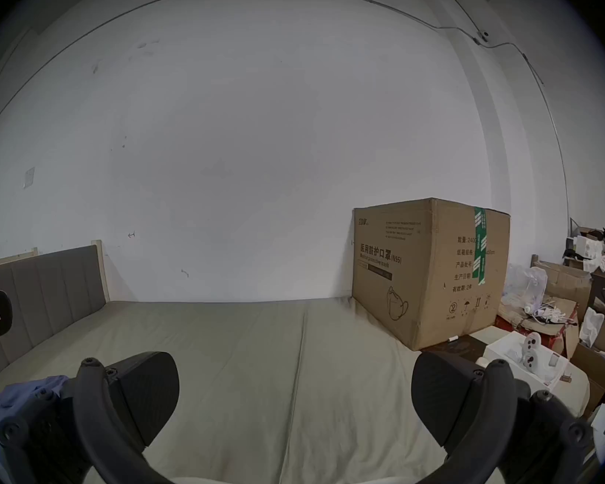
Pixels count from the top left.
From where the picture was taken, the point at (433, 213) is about 54.7 cm away.
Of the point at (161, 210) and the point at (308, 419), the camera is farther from the point at (161, 210).
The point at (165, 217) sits 96.5 cm from the camera.
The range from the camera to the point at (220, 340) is 64.6 cm.
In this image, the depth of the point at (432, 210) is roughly 54.9 cm.
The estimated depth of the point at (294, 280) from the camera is 111.3 cm.
